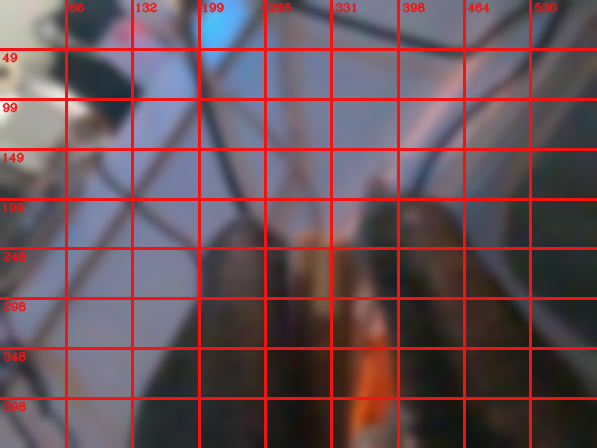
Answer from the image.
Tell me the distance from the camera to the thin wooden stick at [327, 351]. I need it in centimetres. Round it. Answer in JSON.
{"estimate_cm": 8}
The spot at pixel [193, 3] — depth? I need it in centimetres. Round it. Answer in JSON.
{"estimate_cm": 46}
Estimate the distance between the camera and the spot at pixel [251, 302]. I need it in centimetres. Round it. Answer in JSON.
{"estimate_cm": 8}
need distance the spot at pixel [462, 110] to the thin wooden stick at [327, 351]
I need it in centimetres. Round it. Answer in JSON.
{"estimate_cm": 44}
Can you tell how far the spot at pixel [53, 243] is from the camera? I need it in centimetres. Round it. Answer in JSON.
{"estimate_cm": 48}
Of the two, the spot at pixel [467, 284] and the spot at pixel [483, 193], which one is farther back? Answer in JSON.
{"estimate": "spot at pixel [483, 193]"}
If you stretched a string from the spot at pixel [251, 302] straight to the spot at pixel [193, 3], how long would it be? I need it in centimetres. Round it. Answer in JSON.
{"estimate_cm": 43}
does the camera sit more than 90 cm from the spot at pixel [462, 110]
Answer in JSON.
{"estimate": false}
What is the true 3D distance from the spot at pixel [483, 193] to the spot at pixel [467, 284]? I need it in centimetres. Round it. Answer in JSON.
{"estimate_cm": 37}
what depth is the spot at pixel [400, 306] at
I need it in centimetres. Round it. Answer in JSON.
{"estimate_cm": 8}
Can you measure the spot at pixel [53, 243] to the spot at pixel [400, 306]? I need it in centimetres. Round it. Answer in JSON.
{"estimate_cm": 45}
